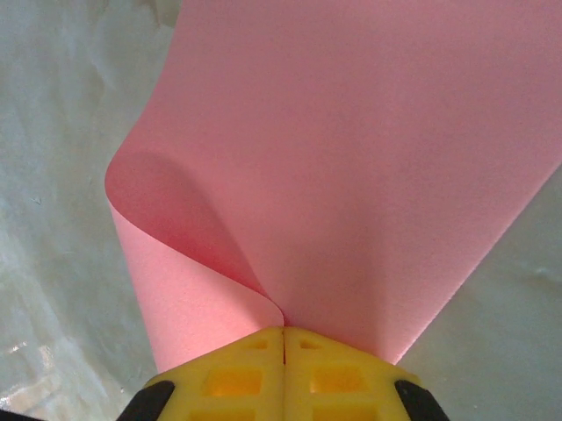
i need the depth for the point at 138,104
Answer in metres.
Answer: Somewhere near 0.111 m.
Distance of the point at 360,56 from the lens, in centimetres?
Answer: Estimated at 7.1 cm.
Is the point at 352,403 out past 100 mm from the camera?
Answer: no
